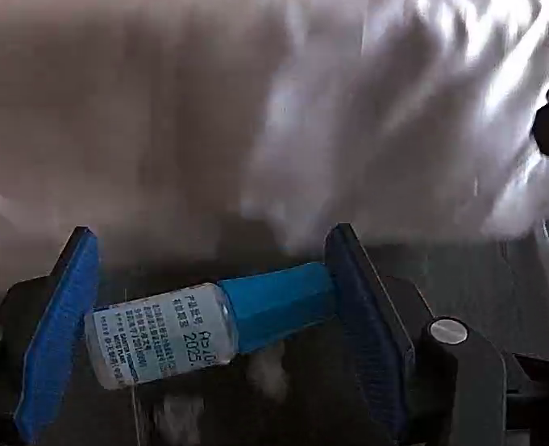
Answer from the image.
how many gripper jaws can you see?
Two gripper jaws are visible, one on the left and one on the right.
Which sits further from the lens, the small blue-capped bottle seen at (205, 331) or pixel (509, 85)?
Pixel (509, 85)
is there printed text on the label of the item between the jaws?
Yes, the label has printed text on it.
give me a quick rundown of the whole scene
A small bottle with a blue cap and a printed white label lies on its side between two gripper jaws with blue inner pads. Behind it is a shiny, greyish-pink surface, and the area below is dark.
